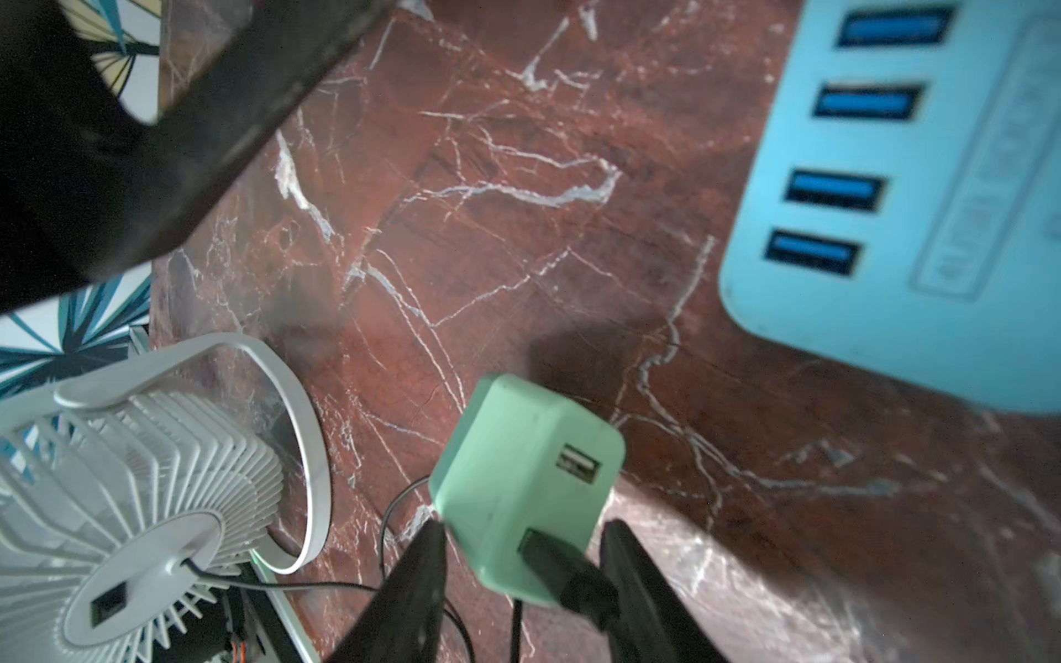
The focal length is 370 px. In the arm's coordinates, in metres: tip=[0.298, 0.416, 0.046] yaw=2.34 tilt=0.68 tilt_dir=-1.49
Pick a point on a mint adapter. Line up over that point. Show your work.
Mint adapter: at (521, 483)
Spot straight below the gripper: (524, 540)
Gap right in the image ≈ 0.005 m
Gap up in the image ≈ 0.018 m
Image right, in the arm's axes = (cos(yaw), sin(yaw)) = (cos(2.34), sin(2.34)) = (-0.696, 0.718)
Image up, in the arm's axes = (-sin(yaw), cos(yaw)) = (-0.718, -0.696)
Move = gap right × image right + gap up × image up = 0.005 × (-0.696, 0.718) + 0.018 × (-0.718, -0.696) = (-0.016, -0.009) m
New position = tip + move = (0.298, 0.416) + (-0.016, -0.009) = (0.282, 0.407) m
Length of the move = √((-0.016)² + (-0.009)²) = 0.018 m
Lined up before moving (within 0.02 m)? 0.018 < 0.02, so yes
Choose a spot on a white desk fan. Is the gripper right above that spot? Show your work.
White desk fan: at (131, 488)
Spot straight below the gripper: (524, 540)
Gap right in the image ≈ -0.161 m
Gap up in the image ≈ -0.013 m, after correcting for the viewing angle (in raw pixels, the point is above the landing spot)
Image right, in the arm's axes = (cos(yaw), sin(yaw)) = (cos(2.34), sin(2.34)) = (-0.696, 0.718)
Image up, in the arm's axes = (-sin(yaw), cos(yaw)) = (-0.718, -0.696)
Move = gap right × image right + gap up × image up = -0.161 × (-0.696, 0.718) + (-0.013) × (-0.718, -0.696) = (0.121, -0.107) m
New position = tip + move = (0.298, 0.416) + (0.121, -0.107) = (0.419, 0.309) m
Length of the move = √(0.121² + (-0.107)²) = 0.162 m
Lined up (within 0.02 m)? 0.162 ≥ 0.02, so no
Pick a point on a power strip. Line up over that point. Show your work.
Power strip: at (919, 202)
Spot straight below the gripper: (524, 540)
Gap right in the image ≈ 0.069 m
Gap up in the image ≈ 0.070 m
Image right, in the arm's axes = (cos(yaw), sin(yaw)) = (cos(2.34), sin(2.34)) = (-0.696, 0.718)
Image up, in the arm's axes = (-sin(yaw), cos(yaw)) = (-0.718, -0.696)
Move = gap right × image right + gap up × image up = 0.069 × (-0.696, 0.718) + 0.070 × (-0.718, -0.696) = (-0.098, 0.001) m
New position = tip + move = (0.298, 0.416) + (-0.098, 0.001) = (0.200, 0.417) m
Length of the move = √((-0.098)² + 0.001²) = 0.098 m
Lined up before moving (within 0.02 m)? 0.098 ≥ 0.02, so no
